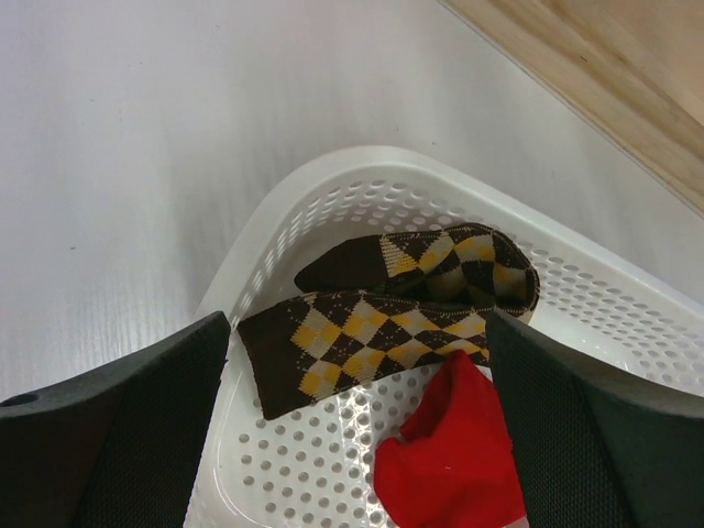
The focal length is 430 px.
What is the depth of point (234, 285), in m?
0.175
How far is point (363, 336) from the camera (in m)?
0.249
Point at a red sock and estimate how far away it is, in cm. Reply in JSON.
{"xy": [448, 479], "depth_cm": 24.8}
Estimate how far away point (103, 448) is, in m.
0.078
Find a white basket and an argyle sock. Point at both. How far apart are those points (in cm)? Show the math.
White basket: pixel (297, 470), depth ≈ 25.5 cm
Argyle sock: pixel (316, 345), depth ≈ 24.1 cm
Difference across the image ≈ 7.8 cm
Depth difference = 25.5 − 24.1 = 1.4 cm
Total distance = √(difference across the image² + depth difference²) = √(7.8² + 1.4²) = 7.9 cm
